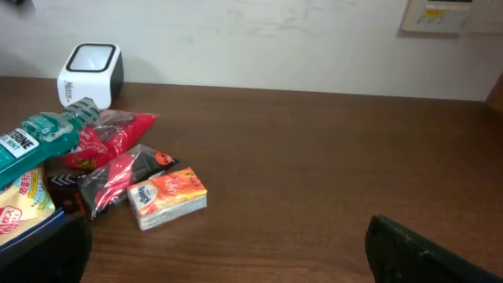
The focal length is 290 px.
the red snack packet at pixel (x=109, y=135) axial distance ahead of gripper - 26.2 cm
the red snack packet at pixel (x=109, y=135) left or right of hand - Left
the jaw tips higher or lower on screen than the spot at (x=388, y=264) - Higher
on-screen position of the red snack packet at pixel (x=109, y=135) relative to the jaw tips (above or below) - Above
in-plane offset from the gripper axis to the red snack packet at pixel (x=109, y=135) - 15.7 cm left, then 9.8 cm down
